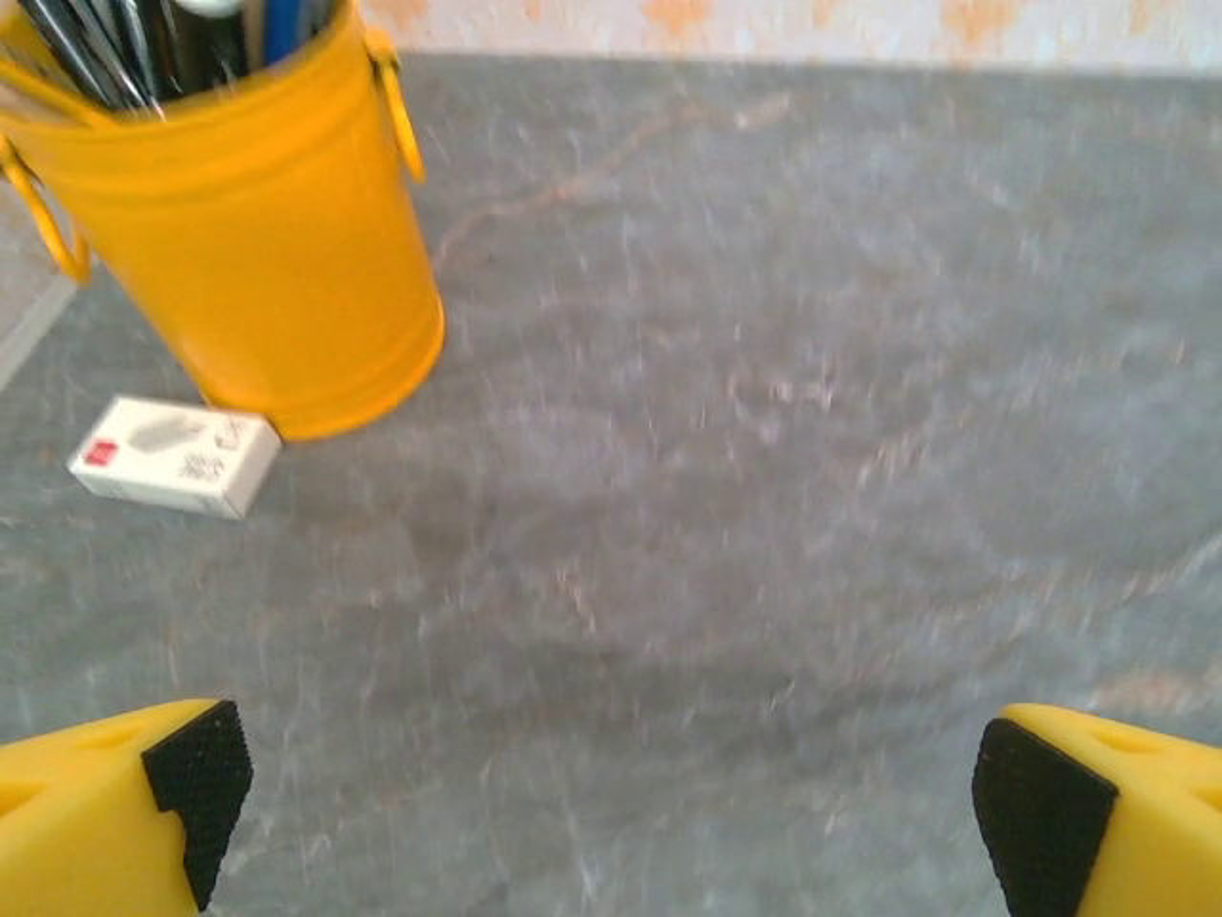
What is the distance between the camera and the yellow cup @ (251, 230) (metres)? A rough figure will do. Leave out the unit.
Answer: 0.19
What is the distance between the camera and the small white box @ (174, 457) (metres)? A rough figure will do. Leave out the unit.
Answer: 0.24
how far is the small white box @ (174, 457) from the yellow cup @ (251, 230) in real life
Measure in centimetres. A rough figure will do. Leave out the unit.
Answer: 9
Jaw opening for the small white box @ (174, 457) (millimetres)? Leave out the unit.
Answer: 34
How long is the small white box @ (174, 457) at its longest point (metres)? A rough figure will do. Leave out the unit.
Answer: 0.06
